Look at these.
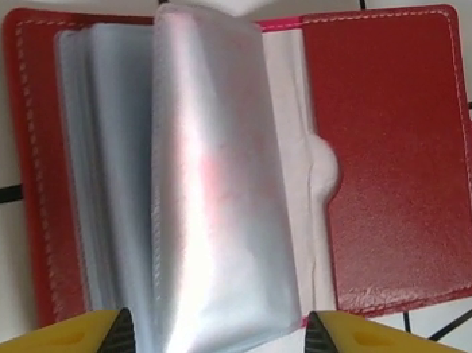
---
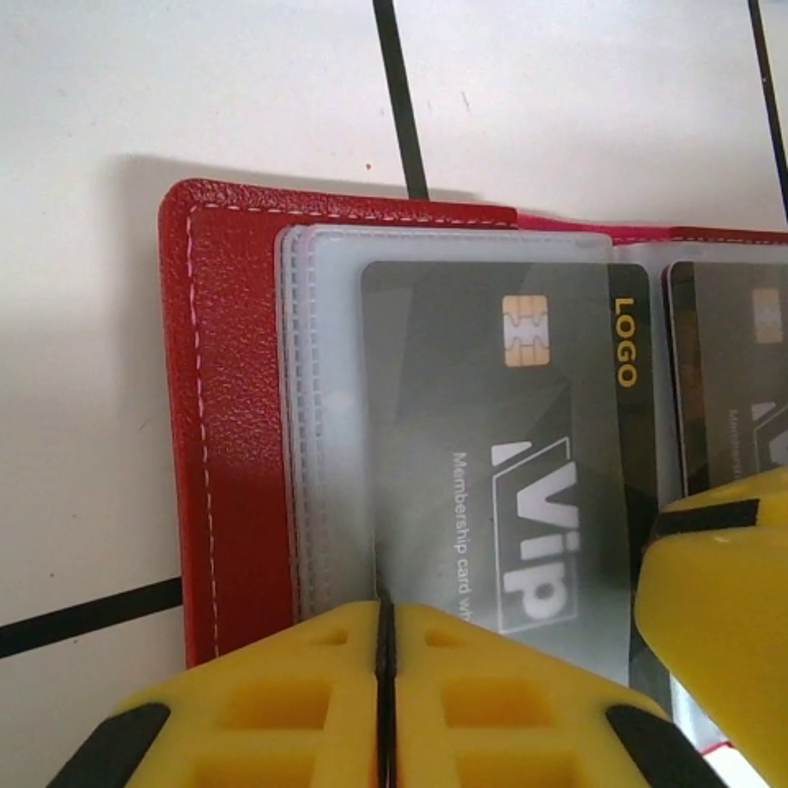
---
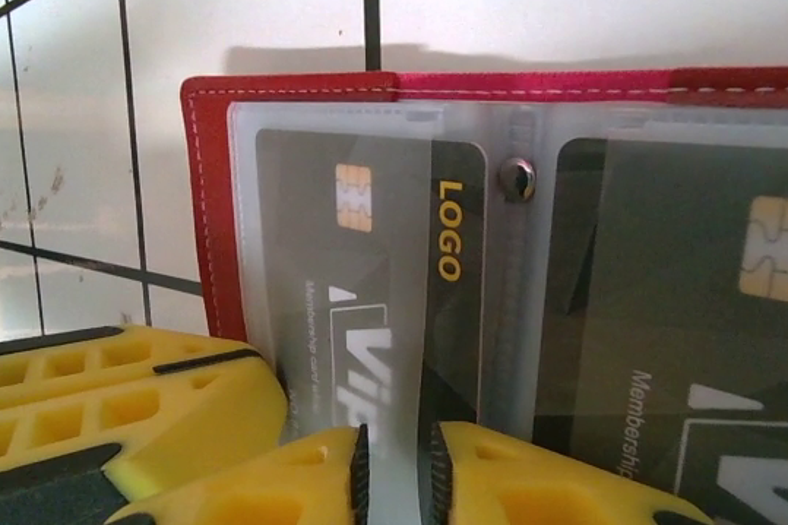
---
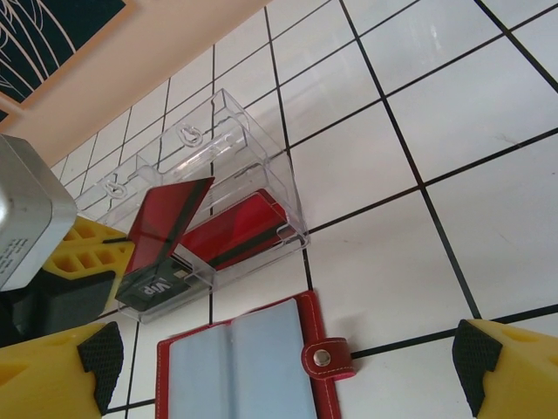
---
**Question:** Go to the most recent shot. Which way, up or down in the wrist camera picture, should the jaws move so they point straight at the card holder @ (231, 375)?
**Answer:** down

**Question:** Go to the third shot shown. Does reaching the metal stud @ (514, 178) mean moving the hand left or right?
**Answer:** right

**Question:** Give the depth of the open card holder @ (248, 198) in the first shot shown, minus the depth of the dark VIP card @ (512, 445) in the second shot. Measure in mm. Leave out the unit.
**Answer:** 52

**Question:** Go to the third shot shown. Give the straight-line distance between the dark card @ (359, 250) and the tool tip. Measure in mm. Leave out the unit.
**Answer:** 35

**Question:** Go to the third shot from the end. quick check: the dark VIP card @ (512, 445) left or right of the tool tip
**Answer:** right

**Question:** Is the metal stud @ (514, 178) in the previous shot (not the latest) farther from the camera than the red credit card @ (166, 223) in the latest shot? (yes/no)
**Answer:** no

